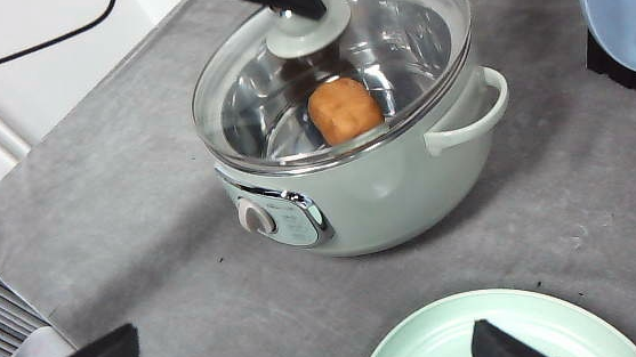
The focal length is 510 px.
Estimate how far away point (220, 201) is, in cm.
58.9
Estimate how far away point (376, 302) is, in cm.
43.9
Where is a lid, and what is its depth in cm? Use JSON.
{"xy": [403, 42], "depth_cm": 48.6}
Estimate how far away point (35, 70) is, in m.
1.361
